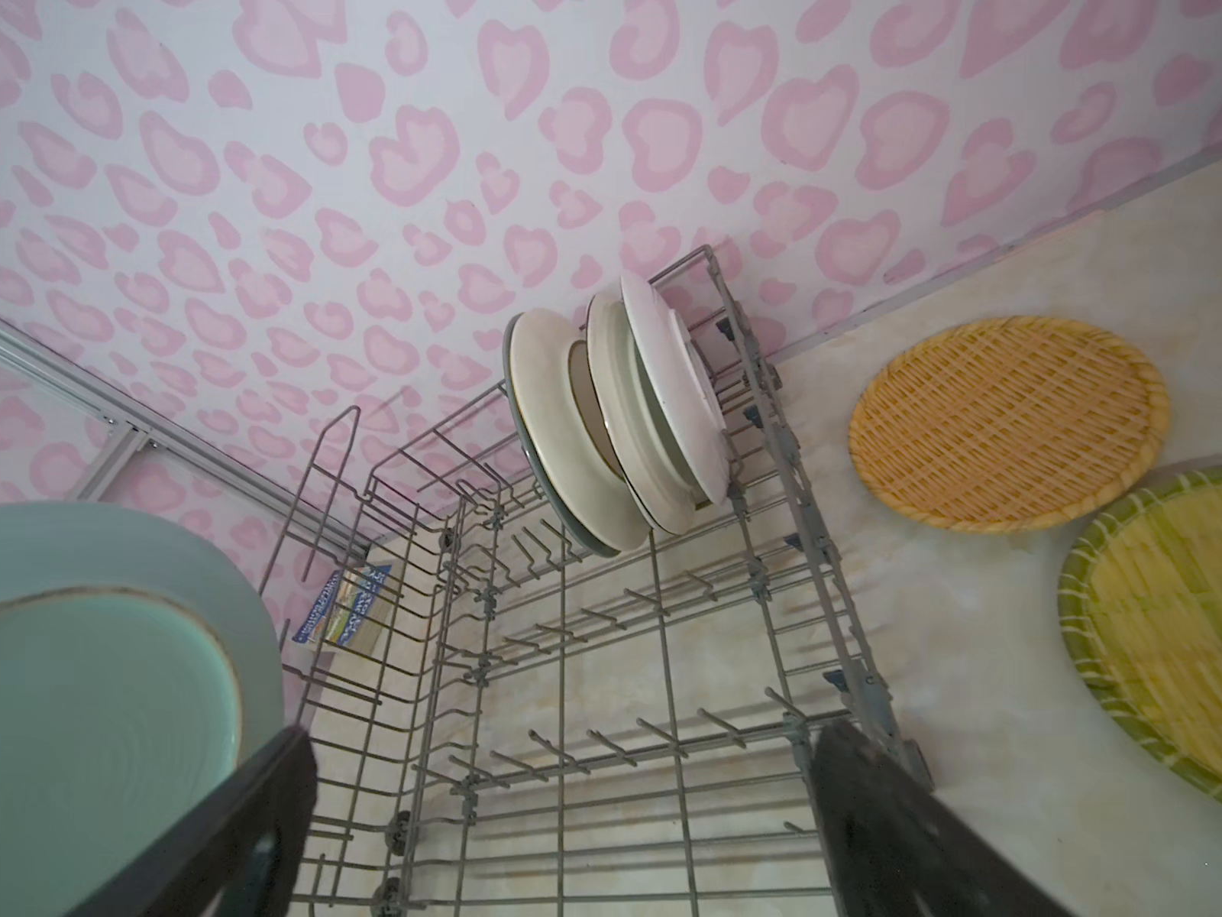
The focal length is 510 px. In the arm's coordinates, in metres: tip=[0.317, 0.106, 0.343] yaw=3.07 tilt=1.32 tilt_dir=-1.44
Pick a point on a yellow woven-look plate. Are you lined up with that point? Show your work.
Yellow woven-look plate: at (1008, 425)
Spot straight below the gripper: (934, 915)
Offset right in the image ≈ 0.171 m
Offset up in the image ≈ 0.249 m
Image right, in the arm's axes = (cos(yaw), sin(yaw)) = (cos(3.07), sin(3.07)) = (-0.997, 0.072)
Image up, in the arm's axes = (-sin(yaw), cos(yaw)) = (-0.072, -0.997)
Move = offset right * image right + offset up * image up = 0.171 * (-0.997, 0.072) + 0.249 * (-0.072, -0.997) = (-0.188, -0.236) m
New position = tip + move = (0.317, 0.106) + (-0.188, -0.236) = (0.129, -0.130) m
Distance to move = sqrt((-0.188)^2 + (-0.236)^2) = 0.302 m
Lined up (within 0.02 m)? 0.302 >= 0.02, so no
